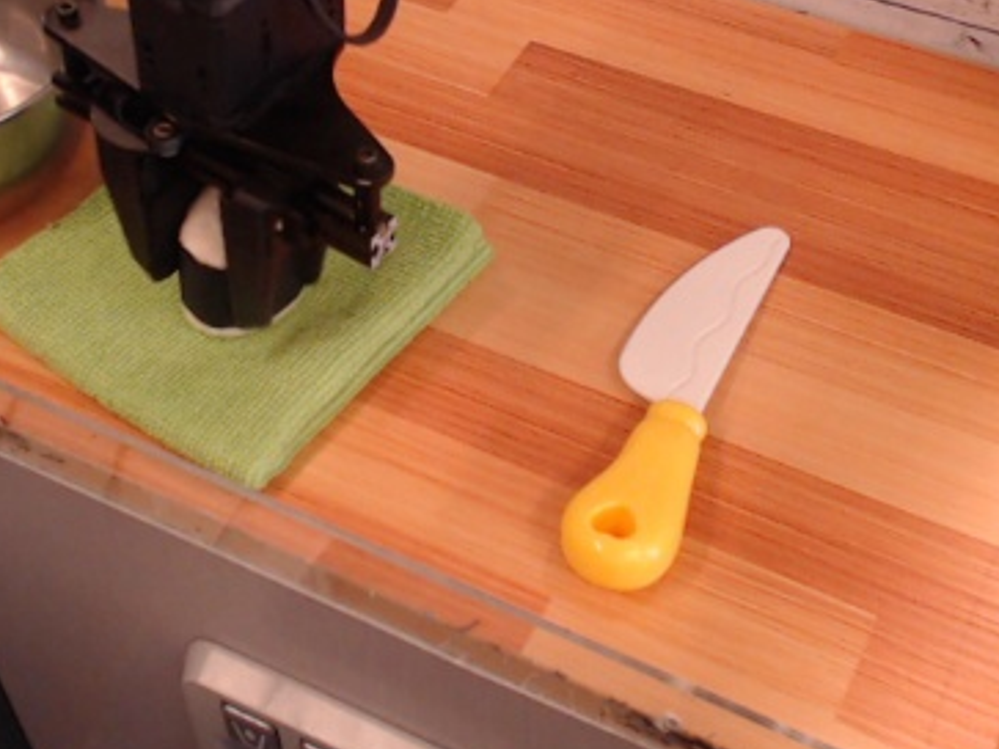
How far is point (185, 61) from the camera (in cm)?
37.8
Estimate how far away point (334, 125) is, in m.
0.389
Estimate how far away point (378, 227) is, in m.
0.391
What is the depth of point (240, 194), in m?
0.397
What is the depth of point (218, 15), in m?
0.364
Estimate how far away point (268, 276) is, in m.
0.406
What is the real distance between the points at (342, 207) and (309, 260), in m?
0.042
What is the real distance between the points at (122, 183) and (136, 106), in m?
0.021
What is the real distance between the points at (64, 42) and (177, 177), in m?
0.045
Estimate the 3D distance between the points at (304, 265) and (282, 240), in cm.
3.5
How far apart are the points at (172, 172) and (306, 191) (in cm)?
5.2
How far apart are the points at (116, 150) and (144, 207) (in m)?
0.019
